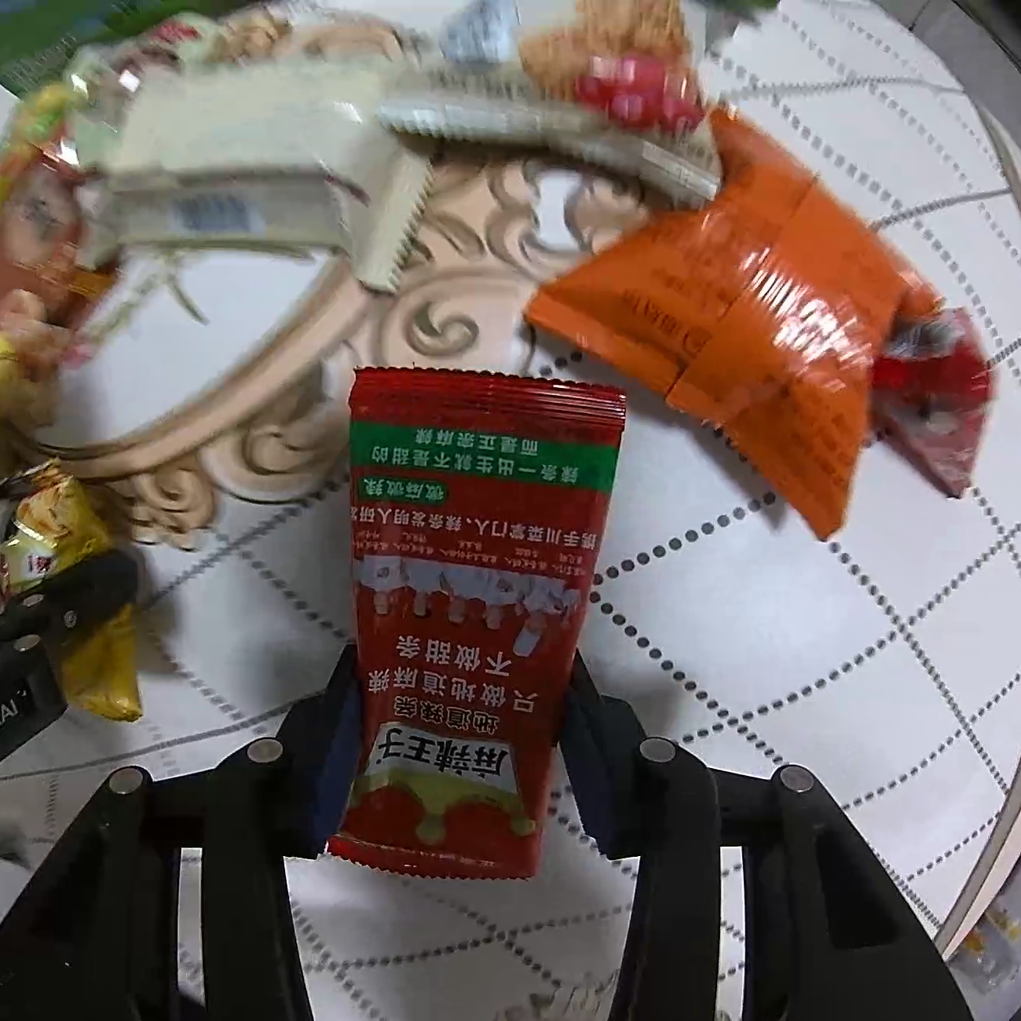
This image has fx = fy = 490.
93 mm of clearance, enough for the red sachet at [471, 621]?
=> Yes
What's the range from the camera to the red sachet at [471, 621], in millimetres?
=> Somewhere near 88 mm.
